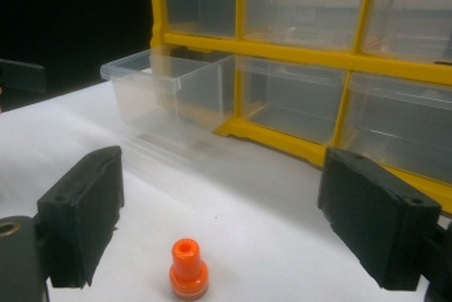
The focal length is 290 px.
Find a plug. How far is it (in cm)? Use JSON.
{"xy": [189, 268], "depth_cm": 17.7}
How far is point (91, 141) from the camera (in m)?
0.39
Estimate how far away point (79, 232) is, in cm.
6.6
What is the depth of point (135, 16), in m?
0.61
